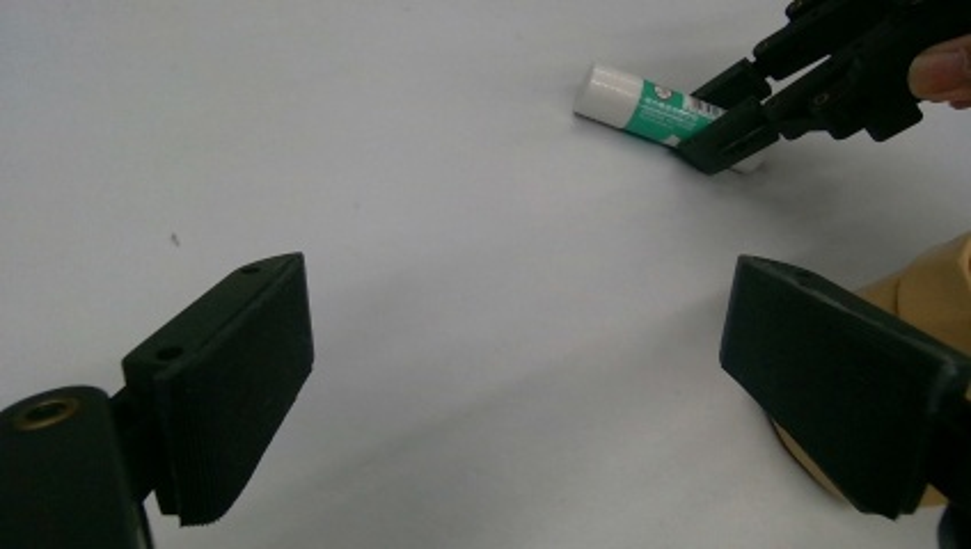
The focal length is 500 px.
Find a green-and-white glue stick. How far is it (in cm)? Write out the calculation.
Position in the image: (642, 101)
Edge pixels: (582, 87), (701, 128)
Size in the image = √((701 − 582)² + (128 − 87)²) = 126 px
Real size ≈ 6.1 cm
Depth = focal length × real size ÷ size in the image = 500 × 6.1 ÷ 126 = 24.2 cm
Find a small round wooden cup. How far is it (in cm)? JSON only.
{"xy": [928, 284], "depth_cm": 14.0}
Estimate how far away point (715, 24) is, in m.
0.339
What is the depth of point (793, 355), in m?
0.085
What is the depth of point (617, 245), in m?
0.215
